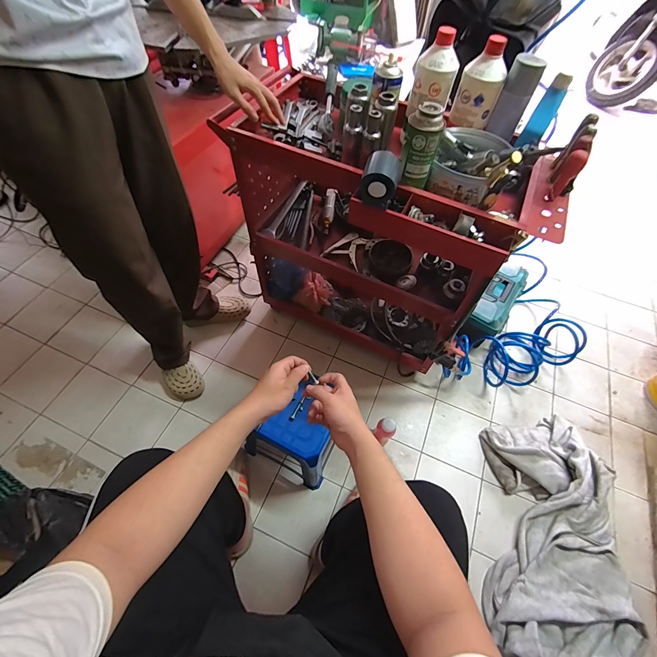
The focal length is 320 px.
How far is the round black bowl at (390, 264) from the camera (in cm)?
96.9
